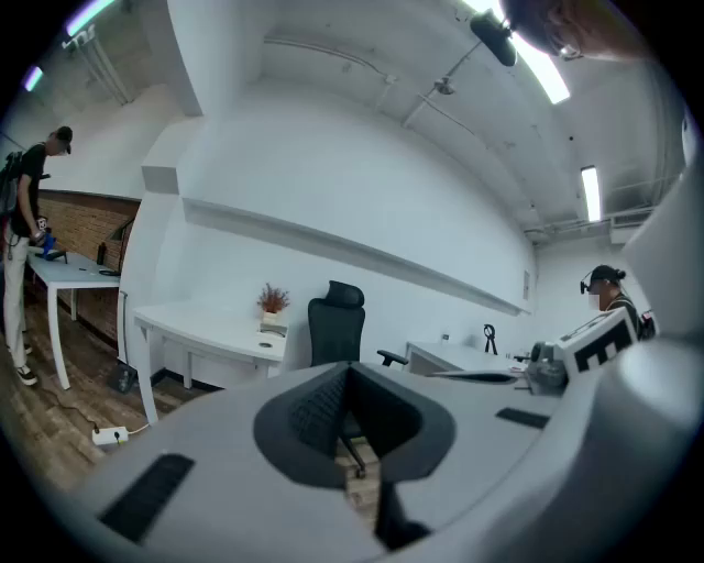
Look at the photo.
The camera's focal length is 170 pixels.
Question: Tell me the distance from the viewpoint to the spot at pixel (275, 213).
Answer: 40.0in

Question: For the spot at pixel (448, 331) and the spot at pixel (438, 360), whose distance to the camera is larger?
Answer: the spot at pixel (448, 331)

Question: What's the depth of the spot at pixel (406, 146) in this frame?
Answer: 55.1in

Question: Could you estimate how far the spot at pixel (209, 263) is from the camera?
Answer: 39.2in

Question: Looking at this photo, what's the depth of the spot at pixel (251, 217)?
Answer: 41.9in

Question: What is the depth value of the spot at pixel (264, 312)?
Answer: 40.3in

